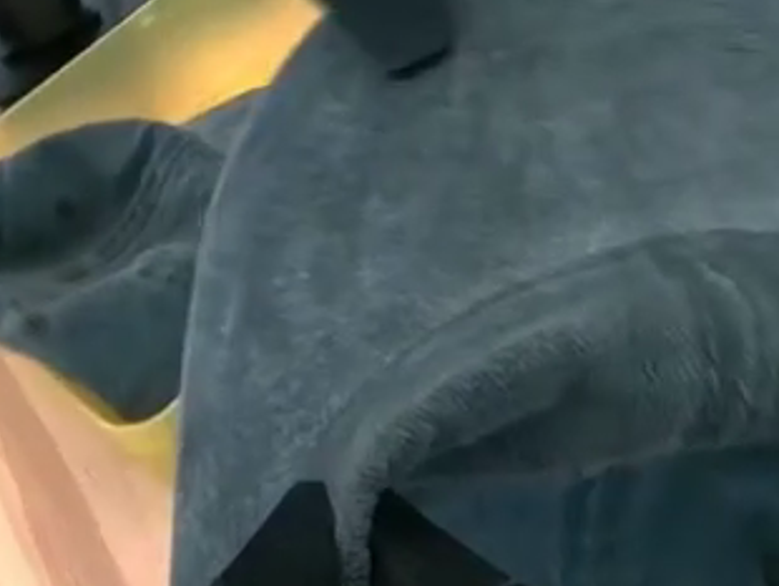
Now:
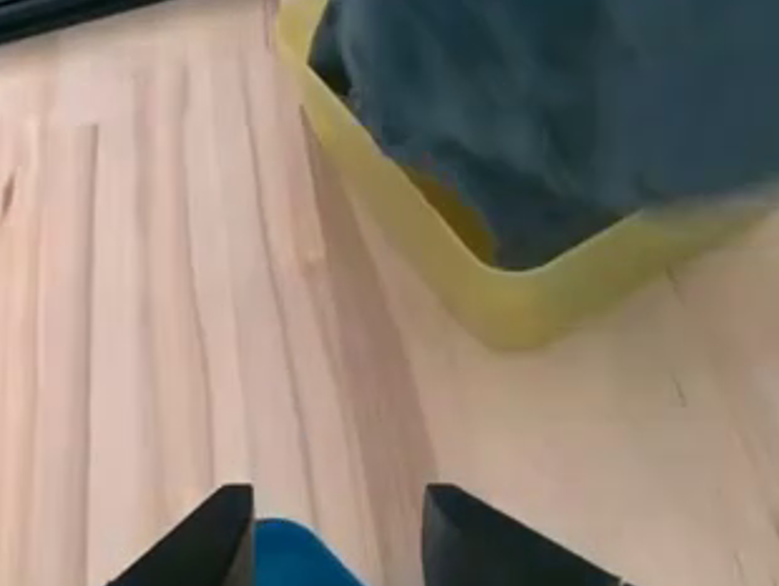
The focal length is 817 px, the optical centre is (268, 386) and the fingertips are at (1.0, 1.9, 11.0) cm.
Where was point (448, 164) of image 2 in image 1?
[38, 343]
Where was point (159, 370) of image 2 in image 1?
out of view
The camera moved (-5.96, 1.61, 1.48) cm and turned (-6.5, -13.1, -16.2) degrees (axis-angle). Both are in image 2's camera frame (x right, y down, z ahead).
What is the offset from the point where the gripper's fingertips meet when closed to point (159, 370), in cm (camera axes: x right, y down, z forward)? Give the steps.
Match in image 1: out of view, so can't triangulate
Estimated depth ≈ 36.8 cm
Right of the camera = (x − centre x) × depth / focal length = (159 − 268) × 36.8 / 817 = -4.9 cm
Down from the camera = (y − centre y) × depth / focal length = (370 − 386) × 36.8 / 817 = -0.7 cm
From the fingertips = (right, down, depth) − fingertips = (-4.9, -0.7, 36.8) − (1.0, 1.9, 11.0) = (-5.9, -2.6, 25.8) cm
Between the fingers? no
